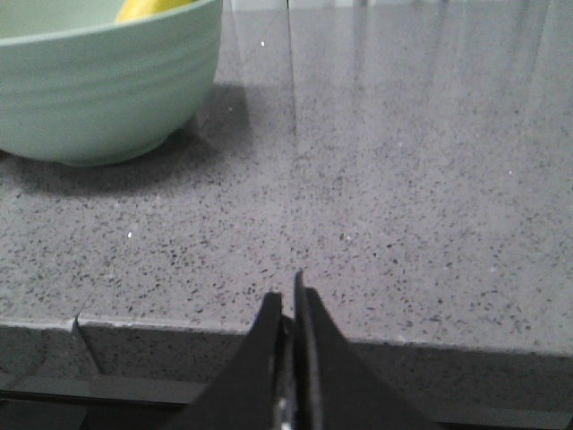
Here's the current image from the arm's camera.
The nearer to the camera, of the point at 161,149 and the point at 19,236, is the point at 19,236.
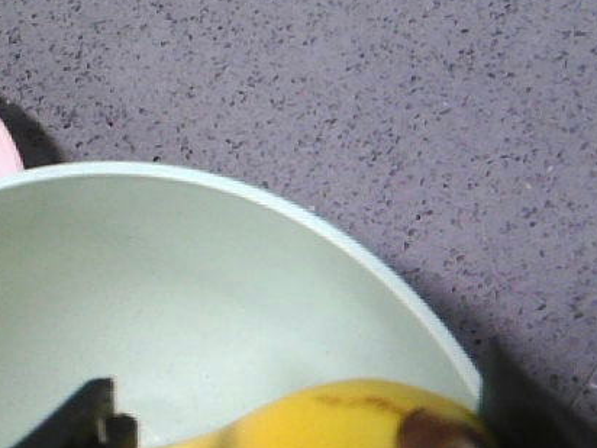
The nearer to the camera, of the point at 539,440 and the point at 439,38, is the point at 539,440.
